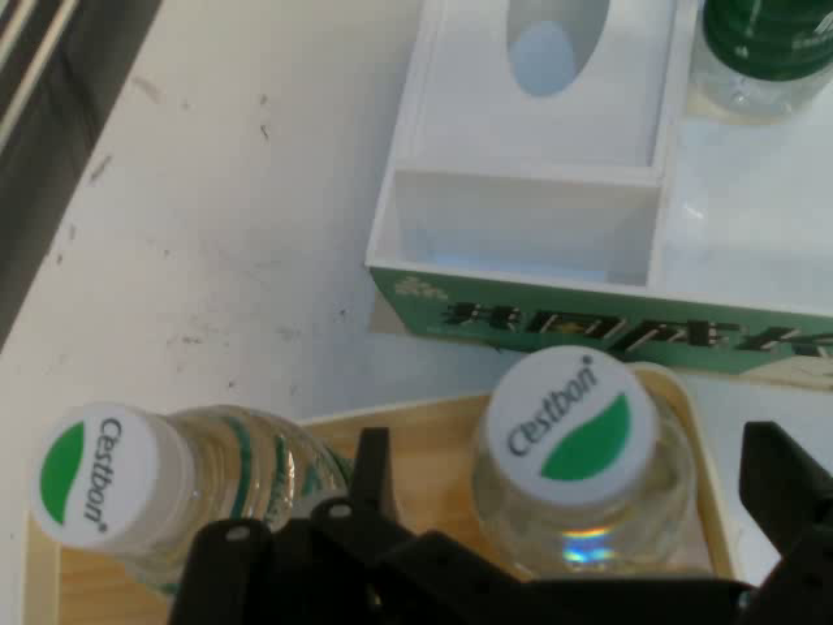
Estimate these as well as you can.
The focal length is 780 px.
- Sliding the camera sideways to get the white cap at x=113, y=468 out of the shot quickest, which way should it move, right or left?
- right
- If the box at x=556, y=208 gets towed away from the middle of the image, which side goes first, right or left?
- right
